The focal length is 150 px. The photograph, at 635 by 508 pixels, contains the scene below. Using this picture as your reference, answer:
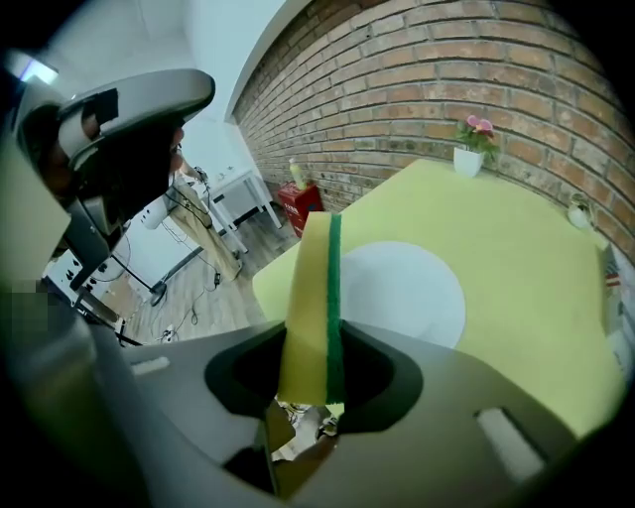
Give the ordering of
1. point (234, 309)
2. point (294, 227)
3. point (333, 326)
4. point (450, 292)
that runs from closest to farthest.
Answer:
1. point (333, 326)
2. point (450, 292)
3. point (234, 309)
4. point (294, 227)

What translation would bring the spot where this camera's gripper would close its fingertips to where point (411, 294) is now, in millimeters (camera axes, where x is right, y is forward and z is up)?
(107, 36, 4)

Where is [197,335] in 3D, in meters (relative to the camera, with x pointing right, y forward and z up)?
(-1.062, 1.006, -0.776)

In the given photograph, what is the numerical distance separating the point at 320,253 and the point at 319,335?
0.057 m

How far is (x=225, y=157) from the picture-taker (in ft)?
5.290

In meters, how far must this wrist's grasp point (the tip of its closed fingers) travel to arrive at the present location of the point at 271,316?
0.090

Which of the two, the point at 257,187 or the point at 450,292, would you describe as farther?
the point at 257,187

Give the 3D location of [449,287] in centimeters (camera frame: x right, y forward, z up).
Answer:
(13.7, 12.4, -4.1)

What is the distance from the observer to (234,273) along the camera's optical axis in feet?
4.498

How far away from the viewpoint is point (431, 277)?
0.465 ft

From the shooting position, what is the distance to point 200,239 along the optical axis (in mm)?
1124

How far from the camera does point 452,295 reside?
0.385ft

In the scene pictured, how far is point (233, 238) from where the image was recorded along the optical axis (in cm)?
146.4

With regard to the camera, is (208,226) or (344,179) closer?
(344,179)

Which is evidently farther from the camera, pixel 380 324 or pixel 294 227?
pixel 294 227

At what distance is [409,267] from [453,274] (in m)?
0.057

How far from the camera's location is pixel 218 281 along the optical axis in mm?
1407

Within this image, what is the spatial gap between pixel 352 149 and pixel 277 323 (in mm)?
733

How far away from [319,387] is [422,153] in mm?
609

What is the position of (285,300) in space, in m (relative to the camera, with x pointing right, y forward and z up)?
(-0.042, 0.184, -0.066)

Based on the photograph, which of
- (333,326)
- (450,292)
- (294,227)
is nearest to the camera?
(333,326)

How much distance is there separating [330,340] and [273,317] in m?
0.114

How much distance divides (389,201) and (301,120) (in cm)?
80.6

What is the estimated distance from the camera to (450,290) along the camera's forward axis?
12.1cm

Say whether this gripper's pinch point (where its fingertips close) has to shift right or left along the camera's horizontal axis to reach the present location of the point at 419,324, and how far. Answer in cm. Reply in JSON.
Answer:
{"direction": "right", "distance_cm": 10.4}

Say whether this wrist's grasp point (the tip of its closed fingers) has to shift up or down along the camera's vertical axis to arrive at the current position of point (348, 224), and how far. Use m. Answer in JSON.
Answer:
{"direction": "up", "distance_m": 0.094}

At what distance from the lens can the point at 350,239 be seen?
0.748ft
